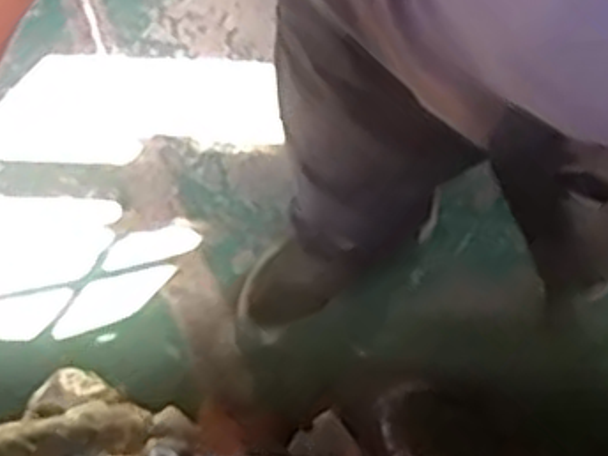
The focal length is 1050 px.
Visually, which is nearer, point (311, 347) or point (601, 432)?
point (601, 432)

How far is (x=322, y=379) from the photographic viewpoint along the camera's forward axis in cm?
148.1

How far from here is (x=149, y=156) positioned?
155.8 centimetres

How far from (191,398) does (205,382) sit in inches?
1.46

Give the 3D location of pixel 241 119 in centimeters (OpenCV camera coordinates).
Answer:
(-8.5, -15.5, 153.7)

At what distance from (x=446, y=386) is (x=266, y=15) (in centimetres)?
60.1

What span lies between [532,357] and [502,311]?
0.073m

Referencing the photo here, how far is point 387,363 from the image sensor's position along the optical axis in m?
1.400

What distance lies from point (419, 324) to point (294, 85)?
71.6 cm

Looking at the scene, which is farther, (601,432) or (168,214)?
(168,214)

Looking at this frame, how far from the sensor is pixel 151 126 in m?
1.562

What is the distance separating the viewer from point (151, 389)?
1508 mm

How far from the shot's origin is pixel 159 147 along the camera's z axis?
1.558 metres

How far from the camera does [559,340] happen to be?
1.375m

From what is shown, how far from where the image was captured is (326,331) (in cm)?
151.0

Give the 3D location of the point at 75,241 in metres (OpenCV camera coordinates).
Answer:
(-0.311, 0.018, 1.555)

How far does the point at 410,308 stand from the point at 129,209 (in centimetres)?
42.2

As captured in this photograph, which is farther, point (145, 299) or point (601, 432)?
point (145, 299)

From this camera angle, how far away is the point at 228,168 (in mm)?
1527

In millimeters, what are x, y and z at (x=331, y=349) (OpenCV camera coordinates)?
(41, 170, 1498)

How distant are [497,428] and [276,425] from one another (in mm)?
311
